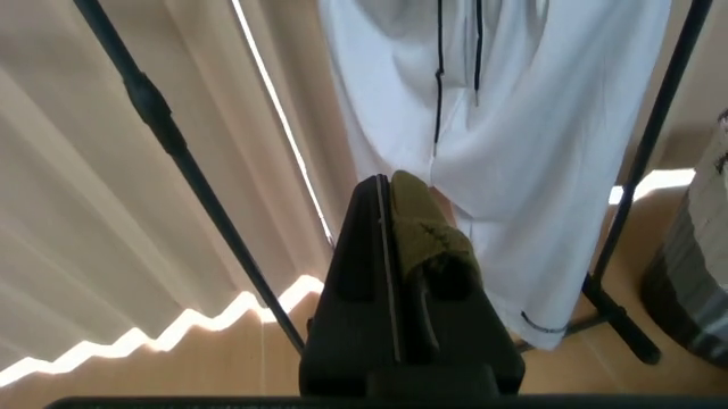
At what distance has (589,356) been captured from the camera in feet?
2.739

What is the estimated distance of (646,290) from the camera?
0.876 metres

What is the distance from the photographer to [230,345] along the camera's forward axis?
1.073 metres

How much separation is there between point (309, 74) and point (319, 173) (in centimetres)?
21.9

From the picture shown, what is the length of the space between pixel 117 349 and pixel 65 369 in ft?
0.552

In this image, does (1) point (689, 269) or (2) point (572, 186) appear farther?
(1) point (689, 269)

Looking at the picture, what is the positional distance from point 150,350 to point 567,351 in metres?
1.152

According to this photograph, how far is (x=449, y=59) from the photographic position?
402 mm

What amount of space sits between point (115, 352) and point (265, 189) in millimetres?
776

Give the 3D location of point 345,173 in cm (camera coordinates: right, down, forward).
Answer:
(-3.4, -7.0, 83.0)

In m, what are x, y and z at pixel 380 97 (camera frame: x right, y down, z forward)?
(0.030, -0.161, 0.552)

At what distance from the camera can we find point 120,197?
0.771 metres

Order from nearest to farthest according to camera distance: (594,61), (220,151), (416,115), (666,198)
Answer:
1. (594,61)
2. (416,115)
3. (220,151)
4. (666,198)

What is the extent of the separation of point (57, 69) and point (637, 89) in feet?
2.575

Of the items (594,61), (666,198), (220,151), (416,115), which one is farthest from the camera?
(666,198)

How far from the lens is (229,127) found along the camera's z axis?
0.739m

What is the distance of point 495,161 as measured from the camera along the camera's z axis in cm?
41.3

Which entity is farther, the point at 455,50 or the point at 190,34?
the point at 190,34

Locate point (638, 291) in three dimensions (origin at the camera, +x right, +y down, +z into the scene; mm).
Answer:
(698, 219, 911)

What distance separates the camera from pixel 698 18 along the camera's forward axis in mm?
447

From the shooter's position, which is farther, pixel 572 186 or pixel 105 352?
pixel 105 352

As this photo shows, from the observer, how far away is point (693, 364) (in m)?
0.780

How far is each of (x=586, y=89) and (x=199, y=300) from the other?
1071 mm
